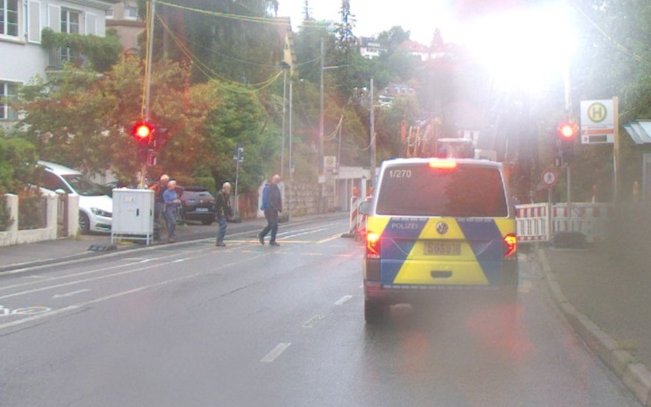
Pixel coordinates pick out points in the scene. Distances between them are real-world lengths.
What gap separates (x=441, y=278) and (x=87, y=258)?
12.5 meters

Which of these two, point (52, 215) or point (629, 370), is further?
point (52, 215)

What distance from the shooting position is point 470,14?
2942cm

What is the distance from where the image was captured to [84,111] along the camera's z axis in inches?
1424

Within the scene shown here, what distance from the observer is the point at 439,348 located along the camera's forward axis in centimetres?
1157

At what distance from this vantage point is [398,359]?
10.9m

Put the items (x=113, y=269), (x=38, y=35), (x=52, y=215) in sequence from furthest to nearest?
1. (x=38, y=35)
2. (x=52, y=215)
3. (x=113, y=269)

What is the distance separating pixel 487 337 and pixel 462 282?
70 cm

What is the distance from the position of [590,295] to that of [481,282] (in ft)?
13.1

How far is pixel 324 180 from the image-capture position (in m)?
70.7

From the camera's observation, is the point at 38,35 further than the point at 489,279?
Yes

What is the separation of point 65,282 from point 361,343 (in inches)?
246

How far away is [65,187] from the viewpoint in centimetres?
3436

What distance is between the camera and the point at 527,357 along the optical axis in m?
11.3

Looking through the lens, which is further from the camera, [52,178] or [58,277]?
[52,178]

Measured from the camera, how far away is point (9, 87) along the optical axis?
44195mm

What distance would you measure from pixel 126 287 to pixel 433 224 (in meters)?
5.70

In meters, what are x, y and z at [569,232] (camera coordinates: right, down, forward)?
(6.00, 0.68, 28.62)

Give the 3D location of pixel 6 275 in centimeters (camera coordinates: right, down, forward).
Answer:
(-524, 113, 1971)

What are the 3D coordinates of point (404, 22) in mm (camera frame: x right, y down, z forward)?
(1993, -4367, 29711)

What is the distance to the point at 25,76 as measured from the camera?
4476cm

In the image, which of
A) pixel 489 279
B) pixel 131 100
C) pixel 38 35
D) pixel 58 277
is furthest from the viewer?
pixel 38 35

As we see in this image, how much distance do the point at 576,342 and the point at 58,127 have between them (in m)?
27.0
